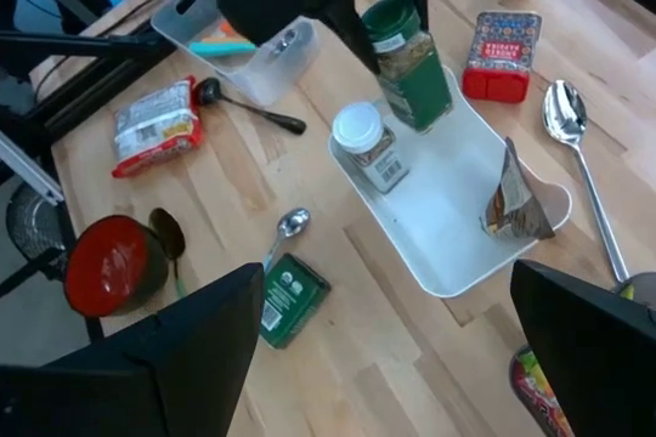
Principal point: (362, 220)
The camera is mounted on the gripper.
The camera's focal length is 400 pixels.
Q1. Using the camera's axis convention (x right, y up, z backward), give the vector in centimeters that goes from the gripper's fingertips to the small foil packet.
A1. [11.8, 2.5, -21.4]

